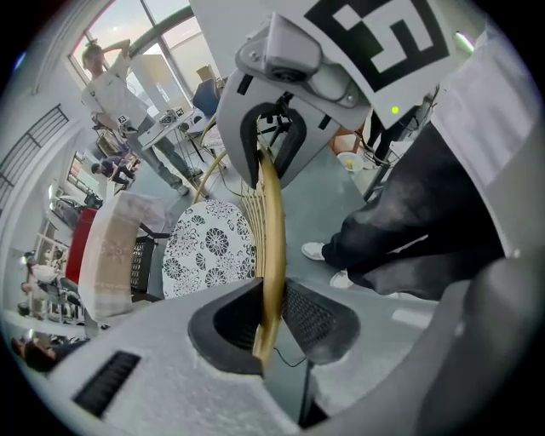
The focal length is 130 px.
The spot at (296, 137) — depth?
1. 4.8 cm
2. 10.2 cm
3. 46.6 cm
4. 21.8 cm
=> 2. 10.2 cm
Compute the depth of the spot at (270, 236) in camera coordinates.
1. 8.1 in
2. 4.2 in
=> 2. 4.2 in
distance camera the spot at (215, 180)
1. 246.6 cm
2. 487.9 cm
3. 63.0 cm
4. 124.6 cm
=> 4. 124.6 cm
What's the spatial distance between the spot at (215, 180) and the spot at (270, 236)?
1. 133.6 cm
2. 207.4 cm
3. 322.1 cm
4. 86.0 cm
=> 1. 133.6 cm
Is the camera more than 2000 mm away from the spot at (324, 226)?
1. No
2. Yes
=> 1. No
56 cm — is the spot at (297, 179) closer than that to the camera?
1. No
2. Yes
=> 1. No
